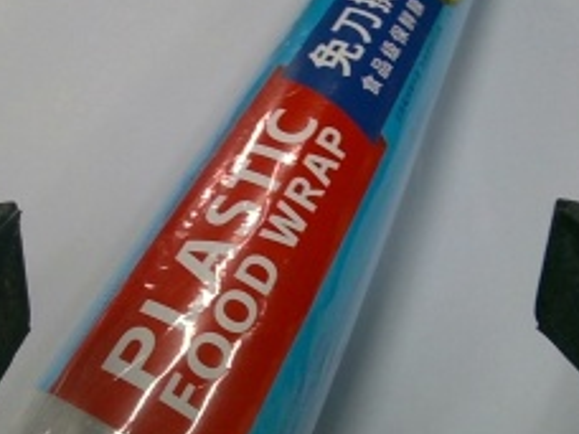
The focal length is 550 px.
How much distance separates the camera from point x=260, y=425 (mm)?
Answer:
~120 millimetres
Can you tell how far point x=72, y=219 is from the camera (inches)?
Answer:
~7.9 inches
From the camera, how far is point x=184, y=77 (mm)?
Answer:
~248 millimetres
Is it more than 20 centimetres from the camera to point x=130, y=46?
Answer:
yes
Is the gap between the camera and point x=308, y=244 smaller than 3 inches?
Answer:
no
